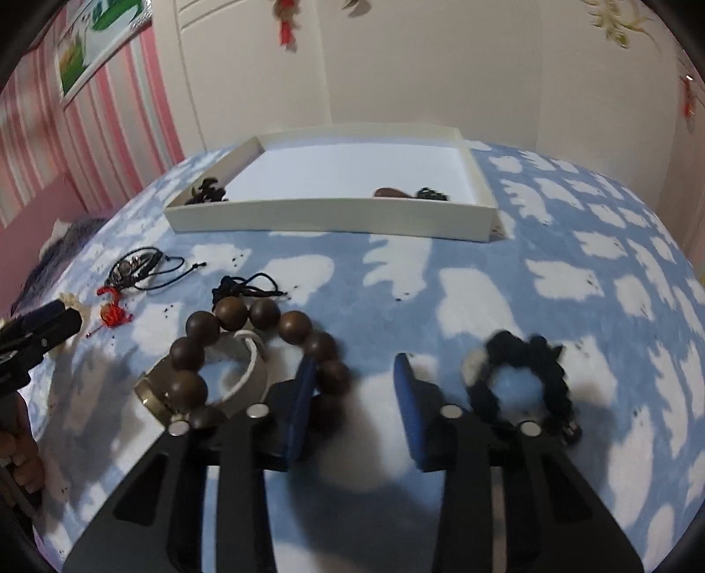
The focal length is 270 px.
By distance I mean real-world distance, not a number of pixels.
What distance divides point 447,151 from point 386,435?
372 millimetres

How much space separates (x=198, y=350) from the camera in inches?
4.46

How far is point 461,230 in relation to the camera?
0.20m

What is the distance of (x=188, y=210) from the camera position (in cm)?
23.1

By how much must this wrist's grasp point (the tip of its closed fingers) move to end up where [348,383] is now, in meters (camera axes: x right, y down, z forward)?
(-0.003, 0.011, 0.002)

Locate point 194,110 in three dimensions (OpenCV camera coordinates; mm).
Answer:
(-358, -404, 436)

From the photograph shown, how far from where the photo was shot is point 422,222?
0.655ft

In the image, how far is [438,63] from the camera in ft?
1.05

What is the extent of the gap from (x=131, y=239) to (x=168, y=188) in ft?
0.49

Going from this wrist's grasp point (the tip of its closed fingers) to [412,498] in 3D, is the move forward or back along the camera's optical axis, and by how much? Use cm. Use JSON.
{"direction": "back", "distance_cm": 4.0}

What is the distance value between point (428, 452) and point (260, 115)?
58.7 centimetres

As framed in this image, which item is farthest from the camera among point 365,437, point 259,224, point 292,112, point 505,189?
point 292,112

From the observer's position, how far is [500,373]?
125 mm

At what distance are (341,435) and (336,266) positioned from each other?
4.59 inches

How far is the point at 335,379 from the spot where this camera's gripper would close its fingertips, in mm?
12

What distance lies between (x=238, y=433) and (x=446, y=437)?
6.0 centimetres

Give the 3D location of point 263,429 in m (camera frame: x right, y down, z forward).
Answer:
(-0.027, 0.042, 0.071)

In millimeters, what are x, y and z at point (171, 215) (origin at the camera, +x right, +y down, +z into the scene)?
(-199, -81, 241)

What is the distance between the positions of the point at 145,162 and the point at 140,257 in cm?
160.0

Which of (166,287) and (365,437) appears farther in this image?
(166,287)

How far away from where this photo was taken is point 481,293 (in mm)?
165

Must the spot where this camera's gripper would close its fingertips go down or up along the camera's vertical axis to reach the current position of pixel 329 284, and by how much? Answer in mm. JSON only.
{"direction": "up", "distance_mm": 40}

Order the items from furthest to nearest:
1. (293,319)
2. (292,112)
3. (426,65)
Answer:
(292,112)
(426,65)
(293,319)

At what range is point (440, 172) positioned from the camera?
0.962 ft

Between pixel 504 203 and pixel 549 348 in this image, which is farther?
pixel 504 203

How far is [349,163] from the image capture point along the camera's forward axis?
32.4 centimetres

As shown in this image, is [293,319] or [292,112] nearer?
[293,319]
